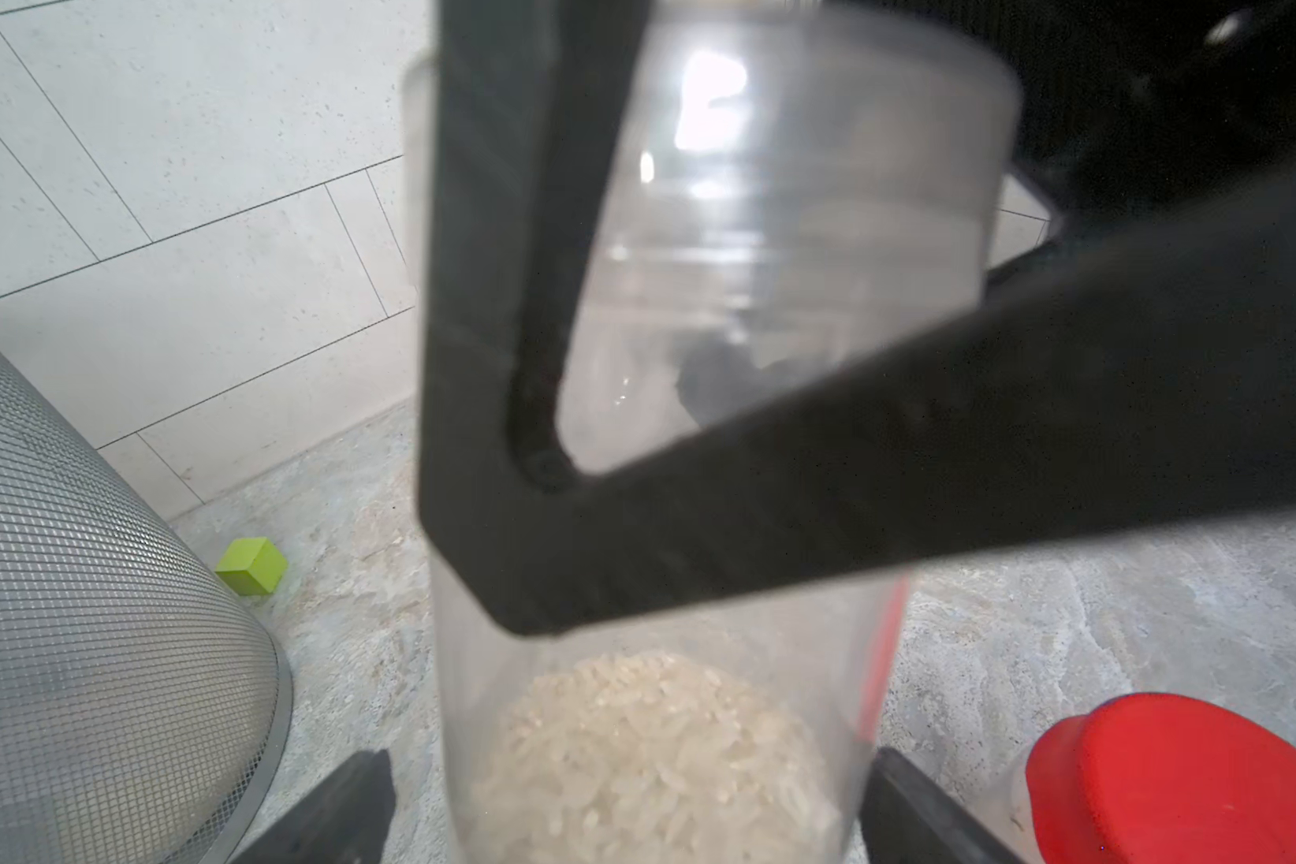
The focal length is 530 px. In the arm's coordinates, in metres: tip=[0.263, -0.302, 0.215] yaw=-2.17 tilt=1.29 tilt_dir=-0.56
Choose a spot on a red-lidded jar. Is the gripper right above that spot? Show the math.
Red-lidded jar: pixel (1201, 806)
Spot straight below the gripper: below the picture
Offset right in the picture ≈ 0.148 m
Offset up in the picture ≈ 0.010 m
Picture right, in the arm's axes = (cos(yaw), sin(yaw)) = (cos(-2.17), sin(-2.17)) = (-0.564, -0.826)
Picture up, in the arm's axes = (-sin(yaw), cos(yaw)) = (0.826, -0.564)
Move = offset right × picture right + offset up × picture up = 0.148 × (-0.564, -0.826) + 0.010 × (0.826, -0.564) = (-0.075, -0.128) m
New position = tip + move = (0.263, -0.302) + (-0.075, -0.128) = (0.188, -0.430) m
Length of the move = √((-0.075)² + (-0.128)²) = 0.148 m
Lined up (within 0.02 m)? 0.148 ≥ 0.02, so no
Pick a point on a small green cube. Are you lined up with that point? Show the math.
Small green cube: pixel (251, 566)
Spot straight below the gripper: below the picture
Offset right in the picture ≈ -0.307 m
Offset up in the picture ≈ 0.206 m
Picture right, in the arm's axes = (cos(yaw), sin(yaw)) = (cos(-2.17), sin(-2.17)) = (-0.564, -0.826)
Picture up, in the arm's axes = (-sin(yaw), cos(yaw)) = (0.826, -0.564)
Move = offset right × picture right + offset up × picture up = -0.307 × (-0.564, -0.826) + 0.206 × (0.826, -0.564) = (0.343, 0.137) m
New position = tip + move = (0.263, -0.302) + (0.343, 0.137) = (0.606, -0.165) m
Length of the move = √(0.343² + 0.137²) = 0.369 m
Lined up (within 0.02 m)? 0.369 ≥ 0.02, so no
